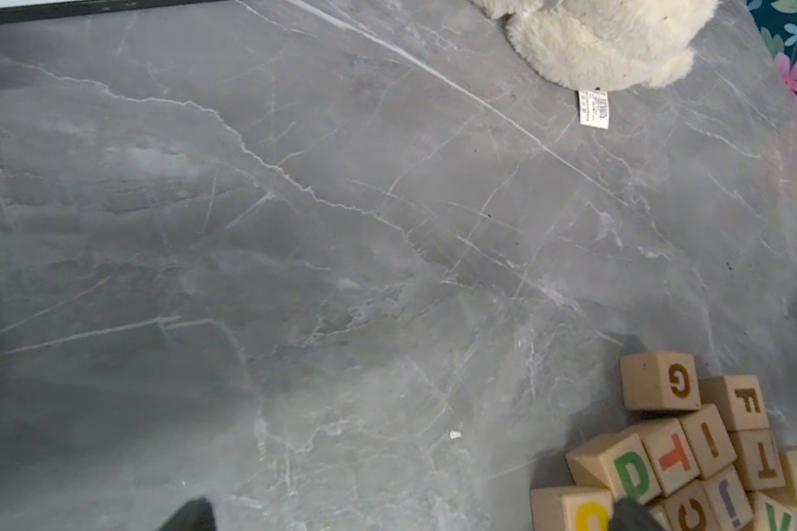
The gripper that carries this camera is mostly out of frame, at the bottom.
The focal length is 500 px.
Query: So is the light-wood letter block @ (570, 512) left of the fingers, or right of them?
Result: right
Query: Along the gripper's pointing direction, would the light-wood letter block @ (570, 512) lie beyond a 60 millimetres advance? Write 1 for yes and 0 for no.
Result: 1
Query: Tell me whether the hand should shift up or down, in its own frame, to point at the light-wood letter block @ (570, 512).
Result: down
